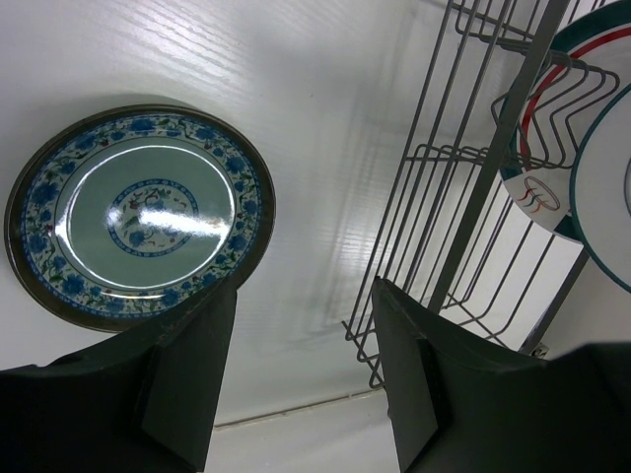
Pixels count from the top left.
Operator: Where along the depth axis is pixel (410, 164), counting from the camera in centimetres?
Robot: 35.0
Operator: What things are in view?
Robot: Plates, a wire rack, gripper fingers, a pale surface.
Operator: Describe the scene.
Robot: A gripper with two dark fingers is held over a pale surface. A plate with a blue floral border lies flat on the left, and a dark wire rack stands on the right. More plates are held in the rack.
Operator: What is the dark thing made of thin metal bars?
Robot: It is a wire dish rack.
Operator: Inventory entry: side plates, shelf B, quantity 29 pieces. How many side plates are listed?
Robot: 29 pieces
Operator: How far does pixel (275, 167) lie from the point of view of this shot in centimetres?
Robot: 27.5
